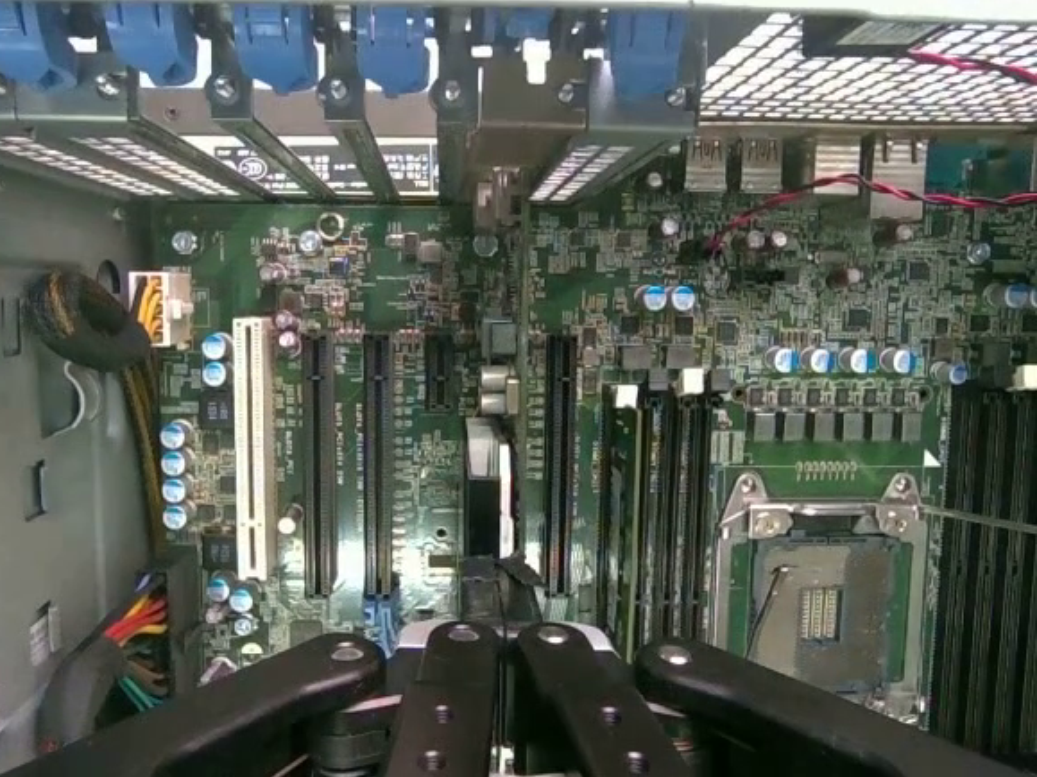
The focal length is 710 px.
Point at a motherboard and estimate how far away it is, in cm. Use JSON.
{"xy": [704, 435], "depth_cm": 24.2}
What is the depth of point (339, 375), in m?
0.24
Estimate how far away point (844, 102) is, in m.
0.18
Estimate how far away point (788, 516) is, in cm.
24.6
